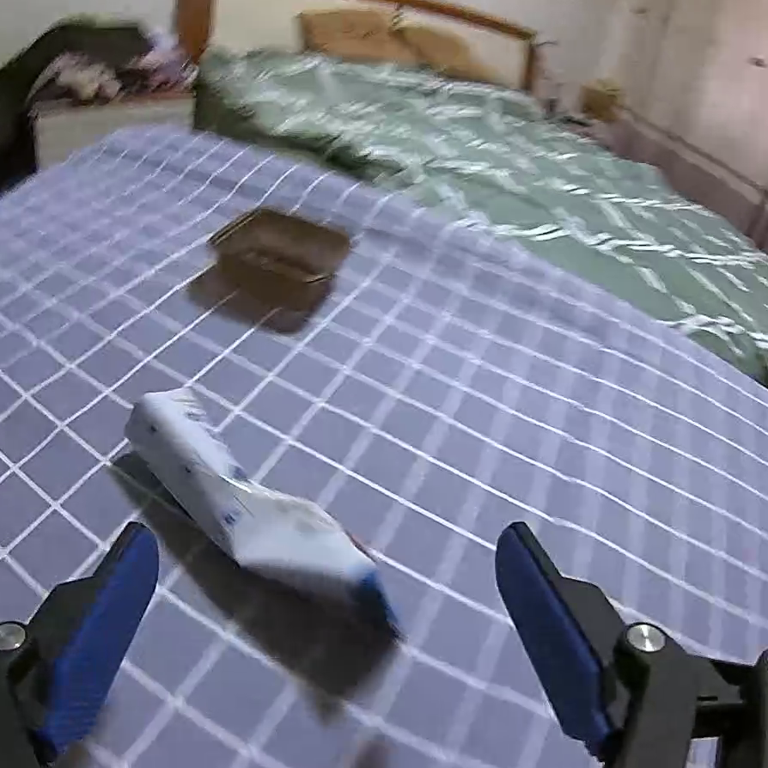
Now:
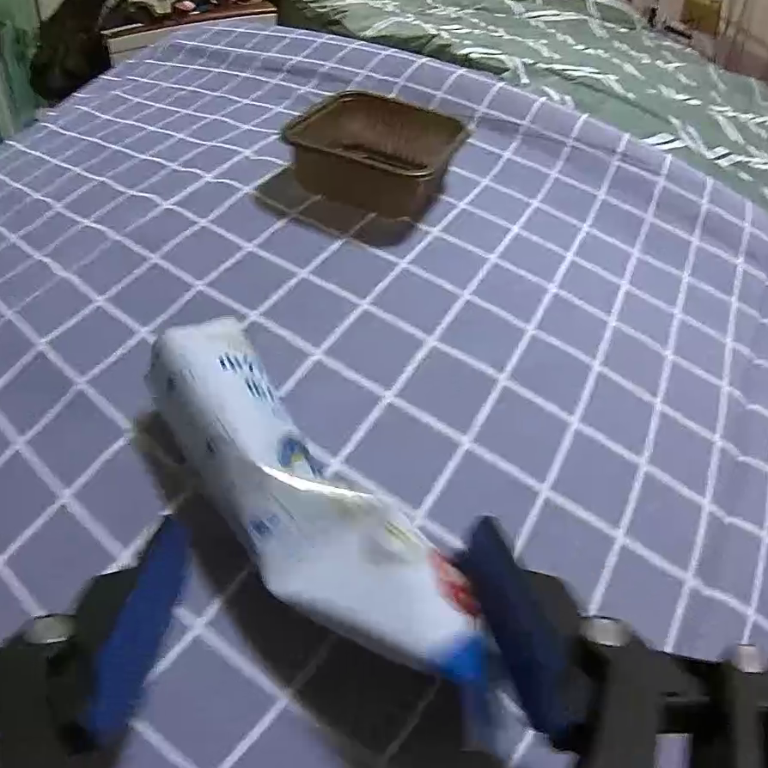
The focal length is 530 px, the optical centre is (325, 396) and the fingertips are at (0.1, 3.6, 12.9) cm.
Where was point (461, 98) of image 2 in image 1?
[350, 213]
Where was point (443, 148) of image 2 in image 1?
[333, 257]
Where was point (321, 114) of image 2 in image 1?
[238, 227]
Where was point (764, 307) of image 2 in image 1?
[599, 371]
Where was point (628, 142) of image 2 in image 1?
[492, 244]
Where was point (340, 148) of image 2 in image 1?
[253, 254]
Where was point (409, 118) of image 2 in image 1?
[306, 232]
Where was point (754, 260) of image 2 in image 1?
[594, 335]
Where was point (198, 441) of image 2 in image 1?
[175, 465]
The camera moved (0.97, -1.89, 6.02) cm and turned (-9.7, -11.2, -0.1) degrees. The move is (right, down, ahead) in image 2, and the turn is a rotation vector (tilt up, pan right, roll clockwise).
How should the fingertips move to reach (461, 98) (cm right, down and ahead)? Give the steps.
Match in image 1: (350, 213)
Lens distortion: too large to triangulate
Depth by eye ≈ 26.5 cm
Right of the camera ≈ 7.9 cm
Down from the camera ≈ -17.3 cm
Offset = (right, down, depth) - fingertips = (7.9, -17.3, 26.5) - (0.1, 3.6, 12.9) = (7.8, -20.9, 13.6) cm
Would closing now pinch that exact spot? no
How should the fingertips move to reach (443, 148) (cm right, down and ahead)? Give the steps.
Match in image 1: (333, 257)
Lens distortion: too large to triangulate
Depth by eye ≈ 21.0 cm
Right of the camera ≈ 5.2 cm
Down from the camera ≈ -10.9 cm
Offset = (right, down, depth) - fingertips = (5.2, -10.9, 21.0) - (0.1, 3.6, 12.9) = (5.1, -14.5, 8.1) cm
Would closing now pinch that exact spot? no
